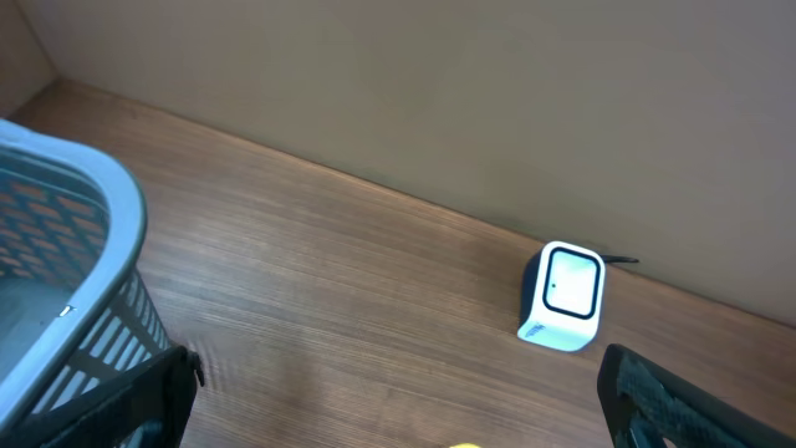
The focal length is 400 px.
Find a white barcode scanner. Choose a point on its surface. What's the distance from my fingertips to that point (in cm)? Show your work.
Where the fingertips would meet: at (394, 367), depth ≈ 9.5 cm
White barcode scanner: at (565, 269), depth ≈ 52.1 cm
Forward = object depth − fingertip depth = 52.1 − 9.5 = 42.6 cm
Right of the fingertips ≈ 21.7 cm
Down from the fingertips ≈ 2.4 cm
Total distance = √(forward² + right² + down²) = √(42.6² + 21.7² + 2.4²) = 47.9 cm
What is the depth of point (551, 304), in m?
0.508
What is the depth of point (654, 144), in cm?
46.5
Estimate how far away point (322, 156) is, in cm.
63.8
